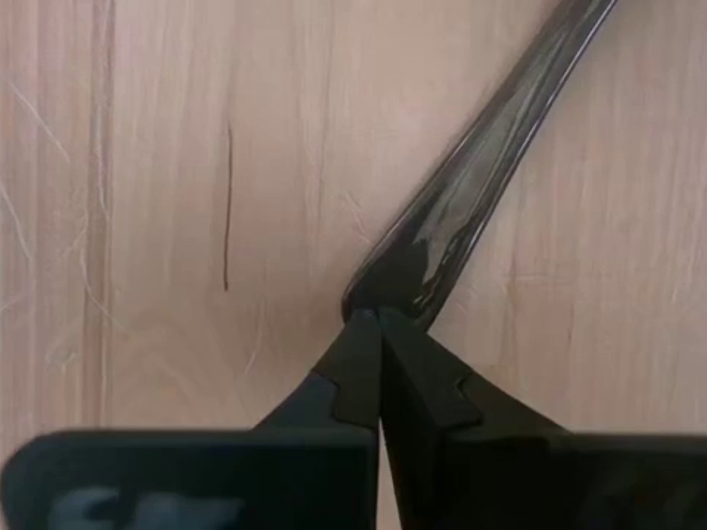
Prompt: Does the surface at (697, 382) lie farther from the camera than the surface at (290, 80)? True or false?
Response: True

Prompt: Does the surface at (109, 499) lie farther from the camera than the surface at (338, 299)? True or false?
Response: False

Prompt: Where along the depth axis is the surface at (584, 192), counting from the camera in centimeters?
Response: 10

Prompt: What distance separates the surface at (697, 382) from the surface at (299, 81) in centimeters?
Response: 11

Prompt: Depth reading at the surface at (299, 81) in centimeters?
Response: 9

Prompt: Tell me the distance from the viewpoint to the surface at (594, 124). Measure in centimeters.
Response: 10

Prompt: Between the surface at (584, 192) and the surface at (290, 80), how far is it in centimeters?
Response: 6

